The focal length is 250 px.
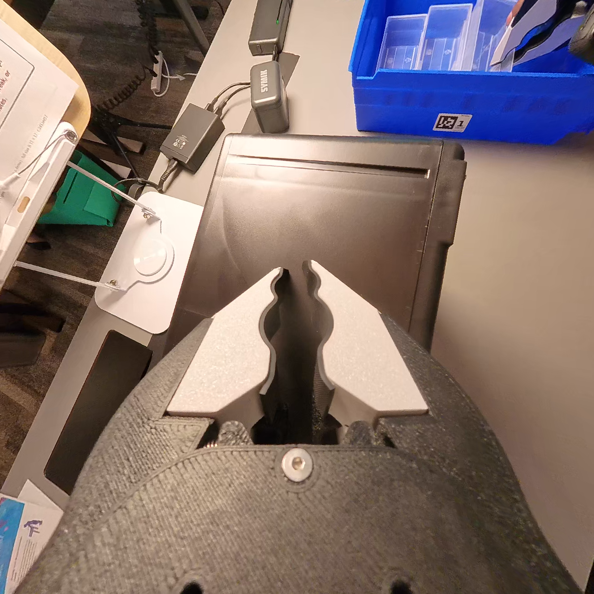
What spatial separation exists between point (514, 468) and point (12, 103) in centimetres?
67.6

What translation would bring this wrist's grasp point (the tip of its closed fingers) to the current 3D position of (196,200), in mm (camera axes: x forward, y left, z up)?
(284, 175, 152)

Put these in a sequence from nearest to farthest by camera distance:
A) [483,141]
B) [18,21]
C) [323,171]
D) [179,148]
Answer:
[323,171] → [18,21] → [483,141] → [179,148]

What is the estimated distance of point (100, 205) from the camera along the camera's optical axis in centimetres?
140.6

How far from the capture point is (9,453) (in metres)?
1.464

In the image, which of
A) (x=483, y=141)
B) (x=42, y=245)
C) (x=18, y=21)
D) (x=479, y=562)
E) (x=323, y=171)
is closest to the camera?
(x=479, y=562)

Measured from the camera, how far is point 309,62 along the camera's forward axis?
43.6 centimetres

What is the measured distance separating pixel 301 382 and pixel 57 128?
39.8 centimetres

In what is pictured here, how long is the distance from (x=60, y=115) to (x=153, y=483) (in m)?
0.421

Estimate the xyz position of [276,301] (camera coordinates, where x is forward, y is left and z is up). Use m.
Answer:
(0.105, 0.009, -0.002)

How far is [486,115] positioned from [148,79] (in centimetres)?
226.4

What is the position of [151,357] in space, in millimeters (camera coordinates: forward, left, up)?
(405, 236, -98)

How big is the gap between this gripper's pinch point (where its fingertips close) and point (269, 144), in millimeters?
98

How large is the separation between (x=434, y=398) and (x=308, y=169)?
15.2 centimetres

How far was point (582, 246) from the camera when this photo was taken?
31.2cm

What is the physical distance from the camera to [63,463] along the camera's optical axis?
0.403 metres

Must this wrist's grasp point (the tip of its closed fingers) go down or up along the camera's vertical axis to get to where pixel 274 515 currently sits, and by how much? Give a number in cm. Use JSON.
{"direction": "down", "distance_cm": 5.5}

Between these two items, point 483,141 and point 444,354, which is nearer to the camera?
point 444,354

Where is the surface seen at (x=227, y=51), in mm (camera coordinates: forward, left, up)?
(474, 132, 467)

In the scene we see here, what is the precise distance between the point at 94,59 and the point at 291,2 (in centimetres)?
239.1

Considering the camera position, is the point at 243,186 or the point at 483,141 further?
the point at 483,141

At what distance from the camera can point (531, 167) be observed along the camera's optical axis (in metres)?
0.338

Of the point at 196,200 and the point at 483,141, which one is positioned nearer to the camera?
the point at 483,141

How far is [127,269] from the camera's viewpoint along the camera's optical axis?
0.434 m

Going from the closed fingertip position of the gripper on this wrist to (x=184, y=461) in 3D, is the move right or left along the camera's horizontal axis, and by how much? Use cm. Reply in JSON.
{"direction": "left", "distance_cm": 2.3}

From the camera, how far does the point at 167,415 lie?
0.063 m

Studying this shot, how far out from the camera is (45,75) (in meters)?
0.268
